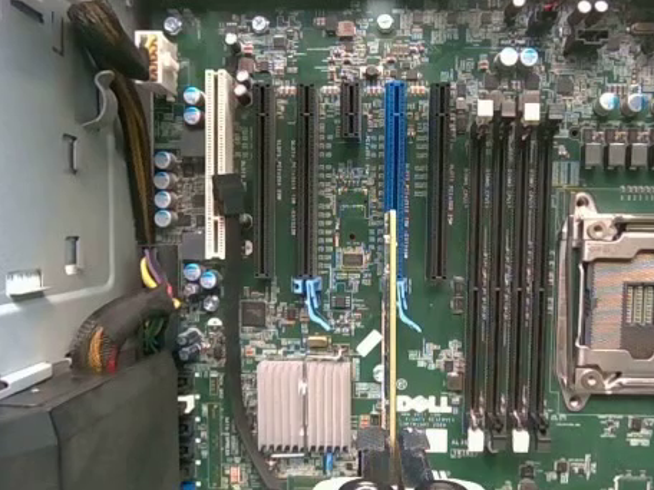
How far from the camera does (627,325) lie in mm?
257

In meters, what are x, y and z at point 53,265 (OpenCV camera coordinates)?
(-0.100, 0.008, 0.210)

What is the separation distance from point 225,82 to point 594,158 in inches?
6.81

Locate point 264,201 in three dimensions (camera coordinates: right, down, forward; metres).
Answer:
(-0.029, -0.020, 0.270)

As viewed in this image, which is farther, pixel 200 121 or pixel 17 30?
pixel 200 121

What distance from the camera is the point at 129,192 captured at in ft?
0.89

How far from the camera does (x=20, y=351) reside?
0.618 feet

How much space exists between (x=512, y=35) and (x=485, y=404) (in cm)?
17.5

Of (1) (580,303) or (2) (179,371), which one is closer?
(1) (580,303)

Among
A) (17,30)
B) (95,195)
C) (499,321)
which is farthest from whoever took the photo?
(499,321)

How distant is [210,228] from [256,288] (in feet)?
0.12

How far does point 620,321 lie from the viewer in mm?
257

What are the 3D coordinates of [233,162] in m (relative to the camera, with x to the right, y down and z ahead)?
(-0.045, -0.039, 0.275)

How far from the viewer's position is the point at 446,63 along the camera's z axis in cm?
26.6

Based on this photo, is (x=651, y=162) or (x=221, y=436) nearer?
(x=651, y=162)

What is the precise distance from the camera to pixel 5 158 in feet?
0.60

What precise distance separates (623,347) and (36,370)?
24.6 cm

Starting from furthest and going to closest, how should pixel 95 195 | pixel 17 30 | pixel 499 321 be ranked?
pixel 499 321, pixel 95 195, pixel 17 30

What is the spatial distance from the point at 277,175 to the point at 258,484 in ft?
0.51

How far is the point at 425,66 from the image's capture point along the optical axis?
0.27m

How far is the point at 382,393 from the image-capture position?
27.1 cm

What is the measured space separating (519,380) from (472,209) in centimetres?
8.4

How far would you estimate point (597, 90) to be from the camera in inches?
10.22
